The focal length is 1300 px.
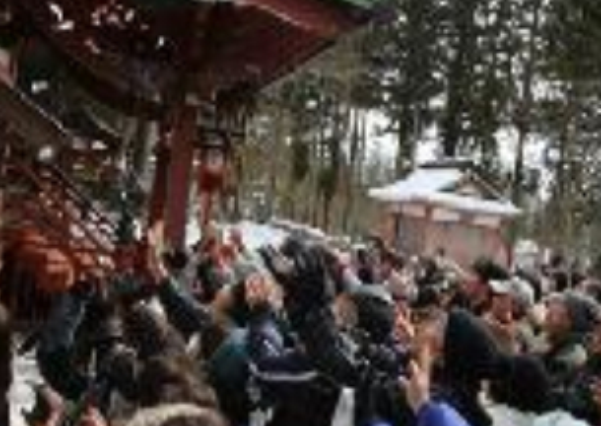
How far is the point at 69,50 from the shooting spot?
15326 millimetres

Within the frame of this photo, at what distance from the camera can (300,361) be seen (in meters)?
4.41

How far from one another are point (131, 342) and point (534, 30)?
5191cm

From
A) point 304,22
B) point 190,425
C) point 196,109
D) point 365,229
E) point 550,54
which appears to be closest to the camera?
point 190,425

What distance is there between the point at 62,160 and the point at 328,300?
35.0 feet

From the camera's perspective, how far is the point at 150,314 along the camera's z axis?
15.9 feet

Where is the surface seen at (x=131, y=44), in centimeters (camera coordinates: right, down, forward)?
(-211, -209, 1624)

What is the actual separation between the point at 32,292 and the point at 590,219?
38.9 meters

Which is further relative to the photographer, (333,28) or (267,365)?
(333,28)

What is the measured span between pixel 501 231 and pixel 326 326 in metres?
39.0

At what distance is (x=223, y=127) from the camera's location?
18.6 meters

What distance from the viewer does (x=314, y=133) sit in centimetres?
6266

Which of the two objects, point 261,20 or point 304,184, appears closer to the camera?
point 261,20

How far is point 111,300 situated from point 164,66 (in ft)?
29.0

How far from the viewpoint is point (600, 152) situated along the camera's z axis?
169ft

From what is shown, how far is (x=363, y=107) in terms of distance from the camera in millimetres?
61460

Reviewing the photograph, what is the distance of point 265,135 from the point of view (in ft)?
179

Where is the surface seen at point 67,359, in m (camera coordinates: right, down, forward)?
(-1.10, 0.70, 6.15)

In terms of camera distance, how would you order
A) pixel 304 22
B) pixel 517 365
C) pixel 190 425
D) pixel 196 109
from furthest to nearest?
1. pixel 196 109
2. pixel 304 22
3. pixel 517 365
4. pixel 190 425

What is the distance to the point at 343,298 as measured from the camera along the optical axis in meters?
5.42

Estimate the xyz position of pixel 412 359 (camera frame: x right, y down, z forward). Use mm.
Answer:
(352, 460, 4058)

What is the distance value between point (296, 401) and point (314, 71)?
1857 inches

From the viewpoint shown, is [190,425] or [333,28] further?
[333,28]
